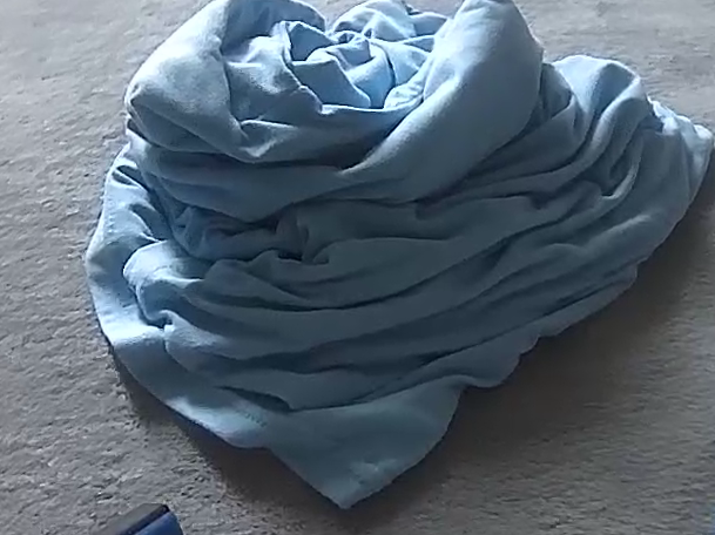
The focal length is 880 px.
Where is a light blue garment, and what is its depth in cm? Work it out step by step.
Position in the image: (348, 217)
Edge pixels: (156, 51), (534, 341)
Size in the image = √((534 − 156)² + (341 − 51)²) = 476 px
True size ≈ 17.3 cm
Depth = focal length × true size / size in the image = 880 × 17.3 / 476 = 32.0 cm
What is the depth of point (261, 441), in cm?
28.3
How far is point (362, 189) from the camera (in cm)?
30.6
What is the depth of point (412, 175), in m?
0.309
